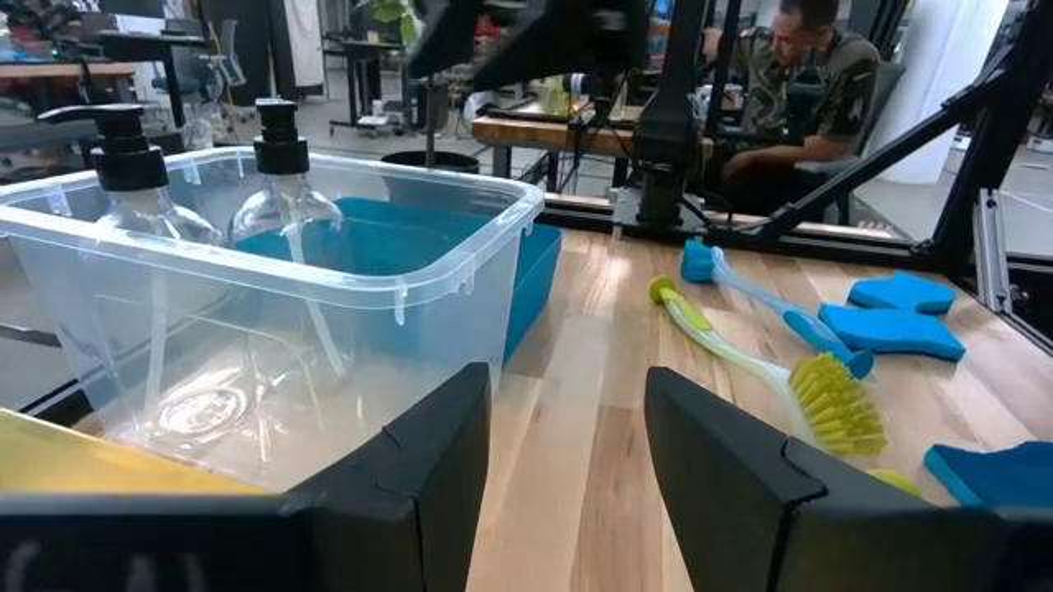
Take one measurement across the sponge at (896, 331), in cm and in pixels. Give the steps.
Real span ~ 11.4 cm
Edges: (826, 324), (956, 338)
Span in pixels = sqrt((956 - 826)**2 + (338 - 324)**2) = 131 px
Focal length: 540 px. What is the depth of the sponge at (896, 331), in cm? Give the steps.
Distance from the camera = focal length * real span / span in pixels = 540 * 11.4 / 131 = 47.0 cm
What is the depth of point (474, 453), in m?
0.083
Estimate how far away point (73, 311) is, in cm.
26.2
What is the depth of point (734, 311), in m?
0.537
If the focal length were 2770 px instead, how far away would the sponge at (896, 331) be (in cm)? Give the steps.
Distance from the camera = focal length * real span / span in pixels = 2770 * 11.4 / 131 = 241.1 cm
